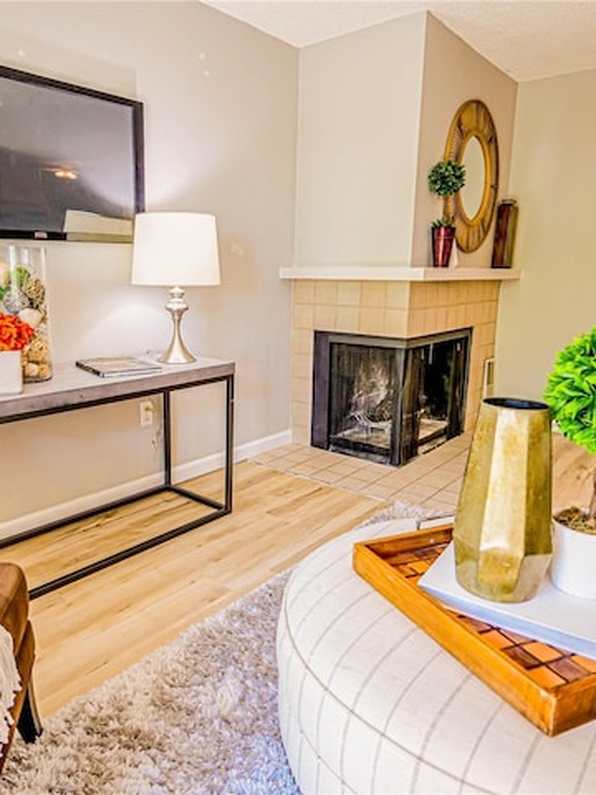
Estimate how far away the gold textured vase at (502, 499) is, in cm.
101.8
